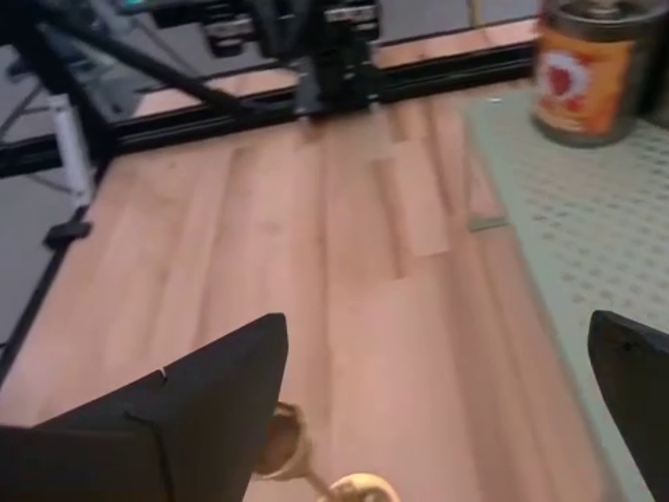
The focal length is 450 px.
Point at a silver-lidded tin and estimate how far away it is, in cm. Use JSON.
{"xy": [598, 35], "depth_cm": 27.1}
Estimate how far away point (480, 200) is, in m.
0.522
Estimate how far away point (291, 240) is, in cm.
52.3
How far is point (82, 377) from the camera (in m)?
0.442
